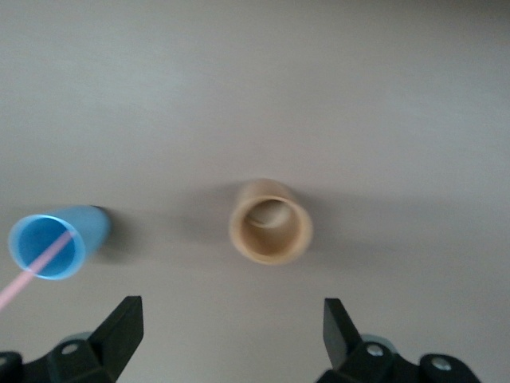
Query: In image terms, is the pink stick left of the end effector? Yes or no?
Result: yes
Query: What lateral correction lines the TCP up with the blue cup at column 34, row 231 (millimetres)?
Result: left 264
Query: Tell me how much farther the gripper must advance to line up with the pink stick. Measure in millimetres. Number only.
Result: 230
